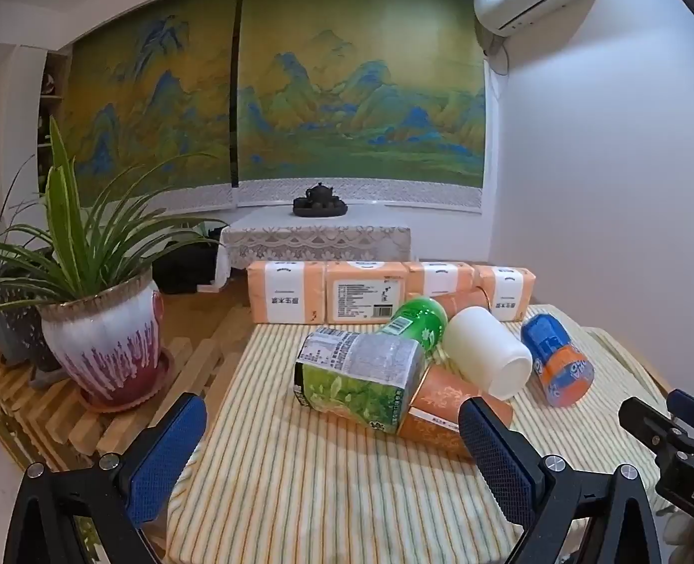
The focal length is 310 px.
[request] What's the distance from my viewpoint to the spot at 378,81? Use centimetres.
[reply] 150.8 cm.
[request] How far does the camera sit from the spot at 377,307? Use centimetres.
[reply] 44.7 cm.
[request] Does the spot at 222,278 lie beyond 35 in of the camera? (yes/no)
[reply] Yes.
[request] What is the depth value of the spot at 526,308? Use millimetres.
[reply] 465 mm.
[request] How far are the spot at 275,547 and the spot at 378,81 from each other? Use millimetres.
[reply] 1933 mm.
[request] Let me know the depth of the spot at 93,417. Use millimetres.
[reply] 252 mm.
